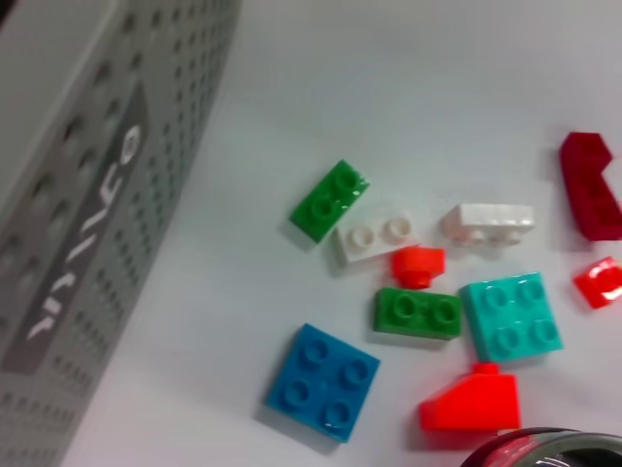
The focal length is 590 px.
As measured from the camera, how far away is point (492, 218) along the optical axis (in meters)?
0.235

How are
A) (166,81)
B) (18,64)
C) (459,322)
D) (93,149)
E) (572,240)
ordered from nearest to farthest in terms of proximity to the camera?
1. (18,64)
2. (93,149)
3. (166,81)
4. (459,322)
5. (572,240)

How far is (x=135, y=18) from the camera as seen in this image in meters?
0.101

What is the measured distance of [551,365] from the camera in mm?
234

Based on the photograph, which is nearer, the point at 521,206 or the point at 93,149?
the point at 93,149

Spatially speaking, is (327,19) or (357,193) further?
(327,19)

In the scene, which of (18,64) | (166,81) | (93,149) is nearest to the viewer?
(18,64)

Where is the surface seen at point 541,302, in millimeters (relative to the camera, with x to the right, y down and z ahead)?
(92, 25, 231)

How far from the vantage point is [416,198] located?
24.6 centimetres

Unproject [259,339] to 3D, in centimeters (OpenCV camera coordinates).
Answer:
(-1.6, 3.7, 21.7)

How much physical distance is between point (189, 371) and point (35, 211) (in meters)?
0.131

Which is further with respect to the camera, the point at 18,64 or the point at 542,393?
the point at 542,393

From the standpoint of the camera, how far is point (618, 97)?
0.926 ft

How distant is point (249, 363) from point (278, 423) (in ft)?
0.076

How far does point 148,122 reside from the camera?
13.4 cm

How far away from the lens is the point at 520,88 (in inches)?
10.77

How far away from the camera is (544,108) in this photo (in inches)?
10.73

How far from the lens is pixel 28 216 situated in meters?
0.087

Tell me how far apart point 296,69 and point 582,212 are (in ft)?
0.444

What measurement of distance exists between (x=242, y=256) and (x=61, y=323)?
106mm

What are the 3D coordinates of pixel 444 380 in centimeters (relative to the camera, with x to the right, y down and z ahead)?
(5.3, 5.4, 22.5)

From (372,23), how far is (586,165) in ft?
0.368

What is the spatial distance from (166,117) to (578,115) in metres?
0.205
